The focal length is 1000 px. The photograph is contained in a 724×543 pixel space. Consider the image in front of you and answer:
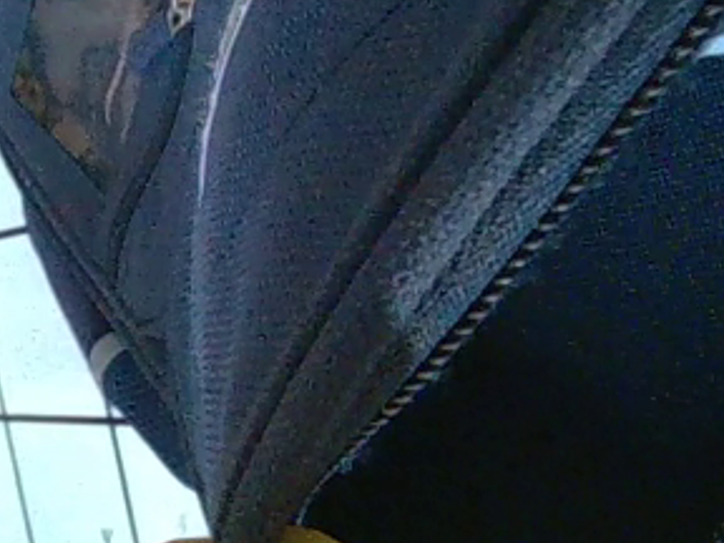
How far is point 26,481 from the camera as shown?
53.5 centimetres

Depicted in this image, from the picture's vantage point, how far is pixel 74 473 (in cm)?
50.3

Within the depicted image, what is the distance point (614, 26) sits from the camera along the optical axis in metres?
0.082

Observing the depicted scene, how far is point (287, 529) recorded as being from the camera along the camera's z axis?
90mm

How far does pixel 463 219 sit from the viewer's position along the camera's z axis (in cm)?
8.5

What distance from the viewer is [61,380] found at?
494 millimetres

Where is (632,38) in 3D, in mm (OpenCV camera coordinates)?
(21, -19, 82)

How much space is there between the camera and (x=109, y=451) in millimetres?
480

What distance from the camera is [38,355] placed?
1.652 ft

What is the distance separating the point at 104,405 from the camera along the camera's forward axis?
0.476 meters
